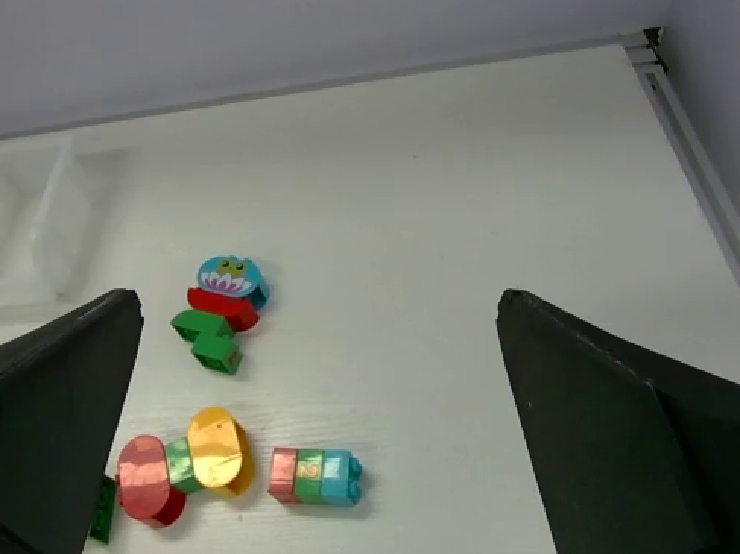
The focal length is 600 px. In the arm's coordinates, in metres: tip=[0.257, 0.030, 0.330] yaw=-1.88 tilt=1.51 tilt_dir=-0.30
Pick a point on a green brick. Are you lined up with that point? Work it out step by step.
Green brick: pixel (309, 457)
Going straight down, the gripper lands at: (421, 541)
Offset right in the image ≈ -0.072 m
Offset up in the image ≈ 0.051 m
Image right, in the arm's axes = (cos(yaw), sin(yaw)) = (cos(-1.88), sin(-1.88)) = (-0.304, -0.953)
Image up, in the arm's axes = (-sin(yaw), cos(yaw)) = (0.953, -0.304)
Move = offset right * image right + offset up * image up = -0.072 * (-0.304, -0.953) + 0.051 * (0.953, -0.304) = (0.070, 0.053) m
Goal = tip + move = (0.257, 0.030) + (0.070, 0.053) = (0.327, 0.083) m
Distance to move = sqrt(0.070^2 + 0.053^2) = 0.088 m
Lined up (within 0.02 m)? 0.088 >= 0.02, so no
